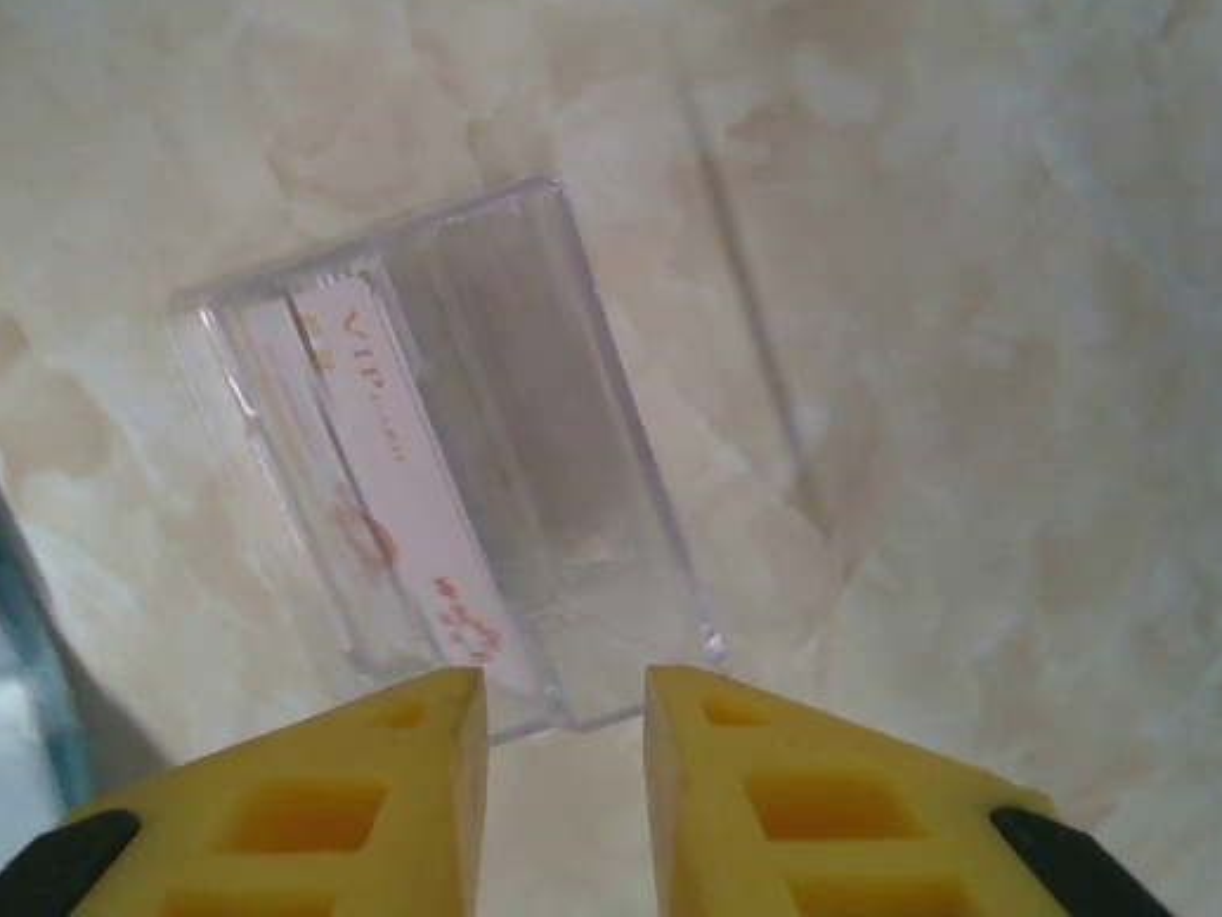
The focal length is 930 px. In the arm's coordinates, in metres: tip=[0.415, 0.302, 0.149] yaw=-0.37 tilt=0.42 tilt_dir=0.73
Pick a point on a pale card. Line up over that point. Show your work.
Pale card: at (386, 469)
Going straight down, the gripper lands at: (476, 515)
Error right in the image ≈ -0.016 m
Error up in the image ≈ 0.006 m
Image right, in the arm's axes = (cos(yaw), sin(yaw)) = (cos(-0.37), sin(-0.37)) = (0.932, -0.362)
Image up, in the arm's axes = (-sin(yaw), cos(yaw)) = (0.362, 0.932)
Move = error right · image right + error up · image up = -0.016 · (0.932, -0.362) + 0.006 · (0.362, 0.932) = (-0.013, 0.011) m
Target = tip + move = (0.415, 0.302) + (-0.013, 0.011) = (0.402, 0.313) m
Distance to move = √((-0.013)² + 0.011²) = 0.017 m
Lined up already (within 0.02 m)? 0.017 < 0.02, so yes
